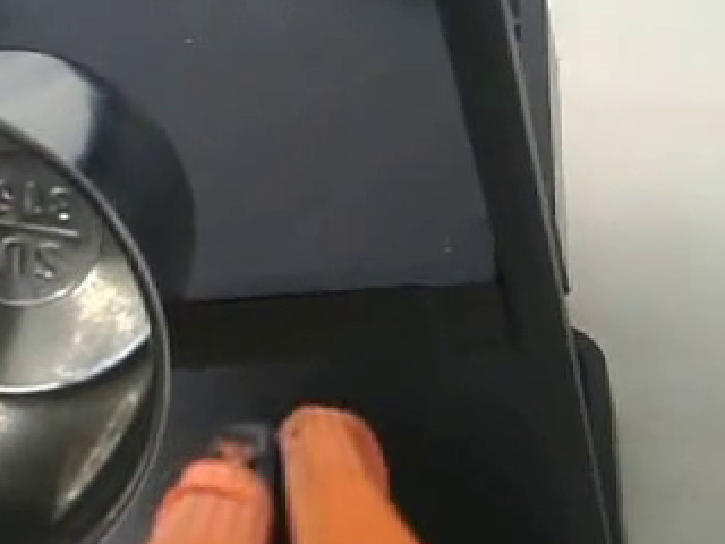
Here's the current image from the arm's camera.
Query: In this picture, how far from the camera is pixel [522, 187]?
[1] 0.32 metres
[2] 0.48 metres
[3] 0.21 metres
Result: 3
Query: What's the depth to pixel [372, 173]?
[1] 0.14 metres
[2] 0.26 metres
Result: 2
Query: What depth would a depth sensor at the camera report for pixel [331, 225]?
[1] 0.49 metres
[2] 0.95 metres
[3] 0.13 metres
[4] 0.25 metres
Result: 4
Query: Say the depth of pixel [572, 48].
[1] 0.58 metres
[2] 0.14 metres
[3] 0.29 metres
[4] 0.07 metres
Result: 1
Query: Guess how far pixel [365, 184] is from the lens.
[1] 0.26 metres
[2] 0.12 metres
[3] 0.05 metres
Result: 1
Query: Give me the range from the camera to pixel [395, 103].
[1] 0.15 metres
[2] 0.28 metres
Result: 2
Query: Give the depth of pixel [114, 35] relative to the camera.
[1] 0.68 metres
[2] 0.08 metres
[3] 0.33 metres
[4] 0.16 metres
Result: 3
